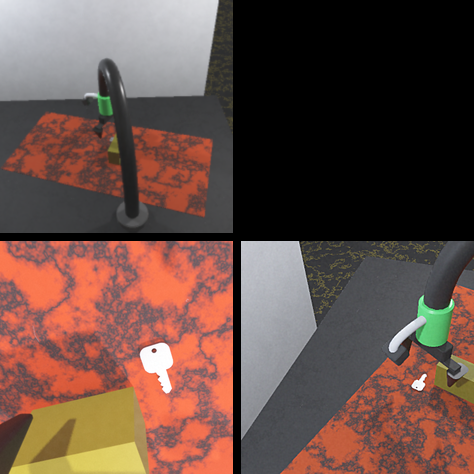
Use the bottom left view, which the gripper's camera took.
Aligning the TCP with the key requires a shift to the right.
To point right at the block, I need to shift 3 centimeters to the left and 3 centimeters down.
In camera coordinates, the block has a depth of 14 centimeters.
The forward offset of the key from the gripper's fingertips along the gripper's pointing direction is 6 centimeters.
